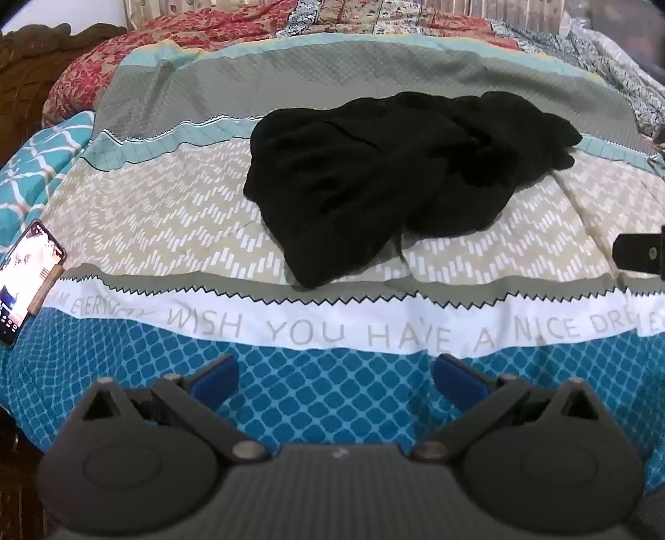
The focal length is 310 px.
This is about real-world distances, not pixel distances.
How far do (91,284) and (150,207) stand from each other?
0.411 feet

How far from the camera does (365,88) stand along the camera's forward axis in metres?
0.480

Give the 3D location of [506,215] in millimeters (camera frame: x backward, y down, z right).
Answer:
(-260, -65, 161)

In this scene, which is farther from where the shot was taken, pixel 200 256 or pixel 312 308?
pixel 200 256

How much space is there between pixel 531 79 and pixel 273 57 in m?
0.542

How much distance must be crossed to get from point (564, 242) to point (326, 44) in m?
0.564

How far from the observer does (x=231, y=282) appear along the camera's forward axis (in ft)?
0.725

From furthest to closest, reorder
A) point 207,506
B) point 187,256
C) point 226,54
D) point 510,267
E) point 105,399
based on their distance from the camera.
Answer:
point 226,54
point 187,256
point 510,267
point 105,399
point 207,506

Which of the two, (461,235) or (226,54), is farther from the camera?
(226,54)

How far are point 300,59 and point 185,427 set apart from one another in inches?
25.57

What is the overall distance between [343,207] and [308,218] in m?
0.031

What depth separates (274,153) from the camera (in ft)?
0.798

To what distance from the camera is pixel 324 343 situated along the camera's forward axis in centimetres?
18.5

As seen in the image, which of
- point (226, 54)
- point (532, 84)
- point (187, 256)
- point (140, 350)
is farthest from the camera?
point (226, 54)

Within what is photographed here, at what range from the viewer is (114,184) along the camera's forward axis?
385 mm

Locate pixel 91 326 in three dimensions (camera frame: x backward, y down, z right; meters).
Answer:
(-0.202, 0.037, -0.218)

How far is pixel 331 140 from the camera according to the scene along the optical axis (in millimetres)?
234

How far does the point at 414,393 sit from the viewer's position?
0.533ft

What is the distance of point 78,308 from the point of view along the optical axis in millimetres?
223

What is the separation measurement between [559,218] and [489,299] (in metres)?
0.145

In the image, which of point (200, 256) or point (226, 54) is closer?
point (200, 256)

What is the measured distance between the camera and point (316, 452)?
0.203 feet

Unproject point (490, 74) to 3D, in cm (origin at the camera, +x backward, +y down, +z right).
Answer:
(-45.5, -42.0, 30.2)
